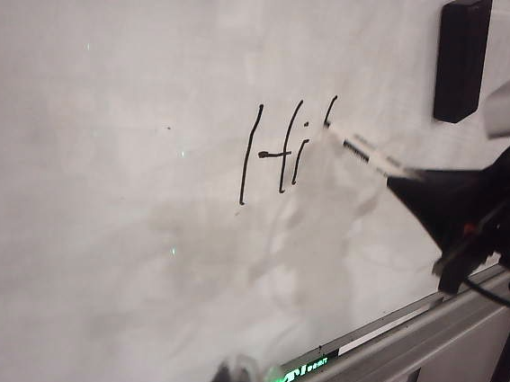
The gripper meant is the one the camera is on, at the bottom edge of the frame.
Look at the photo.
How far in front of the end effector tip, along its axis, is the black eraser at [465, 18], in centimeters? 37.2cm in the pointing direction.
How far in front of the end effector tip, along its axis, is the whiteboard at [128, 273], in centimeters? 18.5cm in the pointing direction.
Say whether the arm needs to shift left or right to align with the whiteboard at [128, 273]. It's left for the whiteboard at [128, 273].
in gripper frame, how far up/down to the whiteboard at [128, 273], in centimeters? Go 10.9cm down.
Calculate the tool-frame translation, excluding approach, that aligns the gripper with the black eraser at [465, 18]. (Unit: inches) Move 7.6in to the right and 2.2in up.
